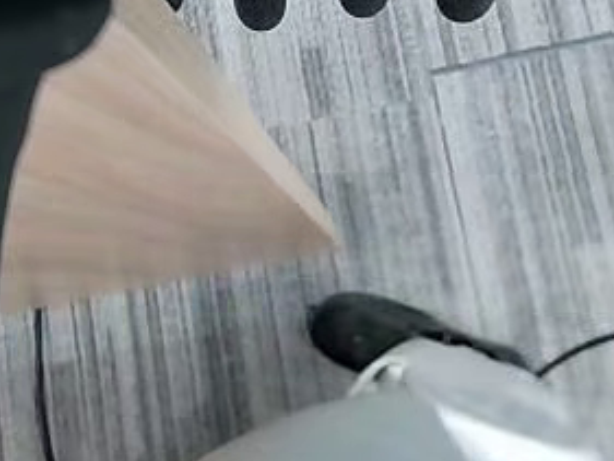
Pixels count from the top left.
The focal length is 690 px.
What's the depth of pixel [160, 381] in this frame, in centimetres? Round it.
It's roughly 64 cm from the lens.

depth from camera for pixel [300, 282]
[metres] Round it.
It's 0.64 m away.

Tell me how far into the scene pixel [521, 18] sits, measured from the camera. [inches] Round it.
Roughly 25 in from the viewpoint.

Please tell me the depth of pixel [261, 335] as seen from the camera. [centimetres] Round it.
The depth is 64 cm.

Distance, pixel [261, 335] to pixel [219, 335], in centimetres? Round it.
Best guess: 4 cm.

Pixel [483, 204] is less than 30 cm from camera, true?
no

